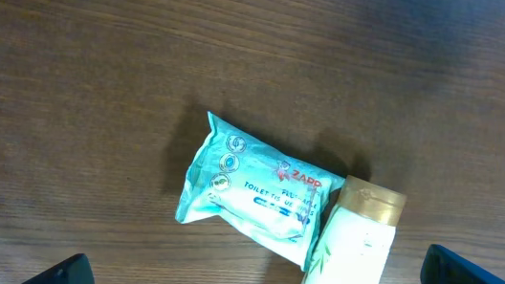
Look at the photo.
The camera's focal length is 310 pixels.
Before I pick it up, is the gold cap near (365, 198) wider than 1.1 centimeters? (yes/no)
=> Yes
How big is the gold cap near (365, 198) along its longest side?
=> I'd guess 4.6 centimeters.
If you measured straight from the packet near (251, 185) to the gold cap near (365, 198) with a ruler, what would you get?
=> Around 8.6 centimeters.
Find the distance between the packet near (251, 185) and the camera.
=> It's roughly 22.0 centimeters from the lens.
At what distance from the camera does the gold cap near (365, 198) appear?
=> That's 22.9 centimeters.
